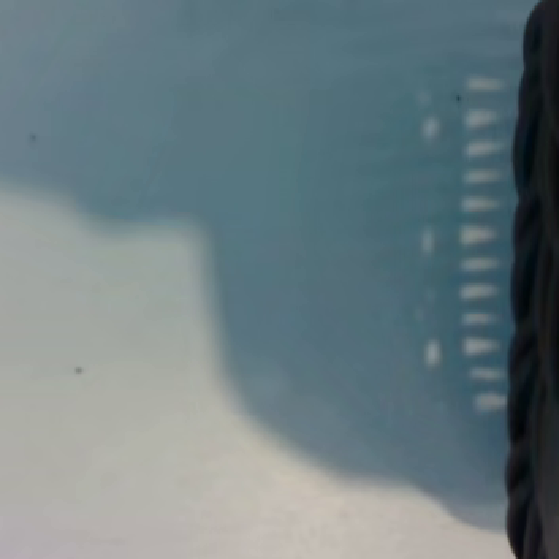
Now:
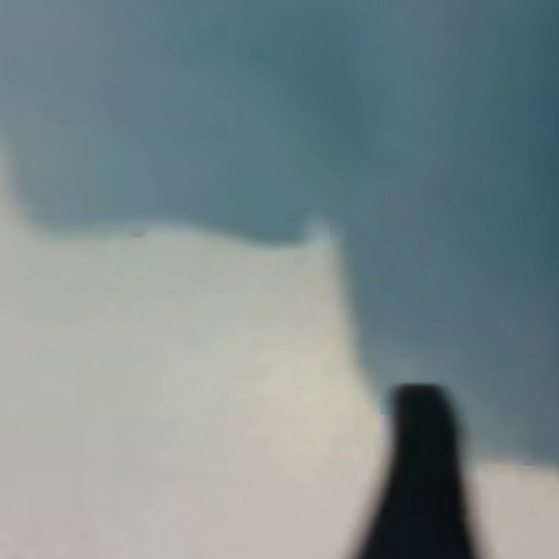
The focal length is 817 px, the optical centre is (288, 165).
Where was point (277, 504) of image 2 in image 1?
[227, 530]
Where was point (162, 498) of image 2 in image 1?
[127, 534]
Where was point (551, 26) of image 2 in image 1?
[399, 107]
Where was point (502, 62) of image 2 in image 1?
[364, 139]
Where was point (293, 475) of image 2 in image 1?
[238, 502]
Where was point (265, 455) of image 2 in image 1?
[212, 487]
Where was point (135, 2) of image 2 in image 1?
[65, 123]
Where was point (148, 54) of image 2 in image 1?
[79, 162]
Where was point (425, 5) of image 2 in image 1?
[296, 101]
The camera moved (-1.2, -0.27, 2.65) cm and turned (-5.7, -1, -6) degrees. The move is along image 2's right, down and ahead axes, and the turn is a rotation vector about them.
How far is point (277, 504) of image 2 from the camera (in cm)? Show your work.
Match in image 1: (227, 530)
Lens distortion: small
With the camera's turn undone = (227, 530) rotated by (5.7, 1, 6) degrees = (211, 429)
Parallax in y = 429 - 504 = -75 px
Pixels from centre = 429 - 165 = 264 px
Depth = (focal length · move down - pixels from centre · move ahead) / parallax = (817 · (-0.27) - 264 · 2.65) / (-75) = (-220.59 - 699.6) / (-75) = -920.19 / (-75) = 12.3 cm
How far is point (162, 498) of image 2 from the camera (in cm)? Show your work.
Match in image 1: (127, 534)
Lens distortion: small
With the camera's turn undone = (127, 534) rotated by (5.7, 1, 6) degrees = (116, 422)
Parallax in y = 422 - 498 = -76 px
Pixels from centre = 422 - 165 = 257 px
Depth = (focal length · move down - pixels from centre · move ahead) / parallax = (817 · (-0.27) - 257 · 2.65) / (-76) = (-220.59 - 681.05) / (-76) = -901.64 / (-76) = 11.9 cm
